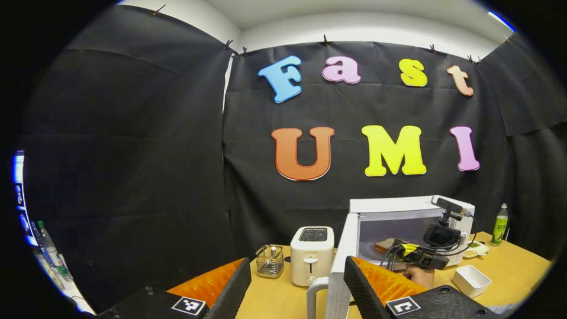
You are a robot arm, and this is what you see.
**Question:** Depth order question: does the white toaster at pixel column 312, row 255 come after the spot at column 286, row 184 going away from the camera? Format: JSON
**Answer:** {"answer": false}

**Question:** Check whether the distance from the camera to the spot at column 448, row 119 is below 38 centimetres. Format: JSON
**Answer:** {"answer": false}

**Question:** Guess how far the spot at column 222, row 175 is from the lens. Use cm. Format: JSON
**Answer:** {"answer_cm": 89.5}

**Question:** In this picture, how far from the camera is the spot at column 376, row 229 (cm)? Format: JSON
**Answer:** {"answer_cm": 44.6}

**Question:** What's the z-distance of the spot at column 235, row 147 from the camera (cm)? Format: JSON
**Answer:** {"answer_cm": 94.8}

